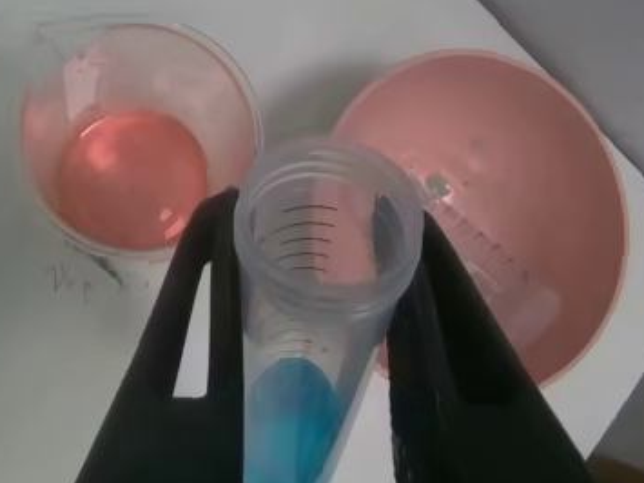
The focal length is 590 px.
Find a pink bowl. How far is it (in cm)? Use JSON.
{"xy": [492, 137], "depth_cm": 29.5}
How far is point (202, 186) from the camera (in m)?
0.293
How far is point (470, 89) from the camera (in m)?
0.272
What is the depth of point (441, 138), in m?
0.302
